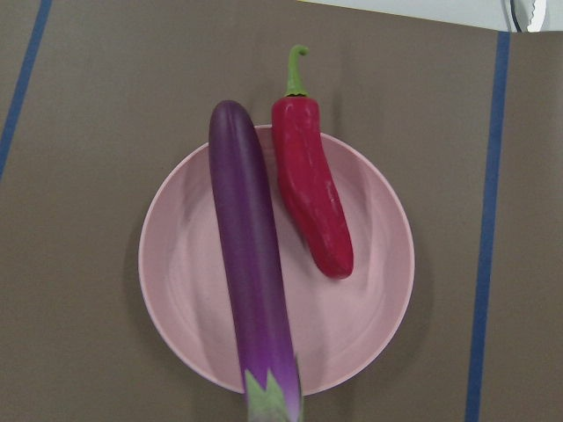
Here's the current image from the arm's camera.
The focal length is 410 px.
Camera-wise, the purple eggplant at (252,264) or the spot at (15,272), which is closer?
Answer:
The purple eggplant at (252,264)
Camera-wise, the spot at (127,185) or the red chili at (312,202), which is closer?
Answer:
The red chili at (312,202)
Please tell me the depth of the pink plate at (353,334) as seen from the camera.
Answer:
31.2 cm
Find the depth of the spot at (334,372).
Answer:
29.6 cm
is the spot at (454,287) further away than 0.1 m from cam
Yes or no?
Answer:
Yes
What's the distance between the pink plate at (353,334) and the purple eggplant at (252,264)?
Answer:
10.2 cm
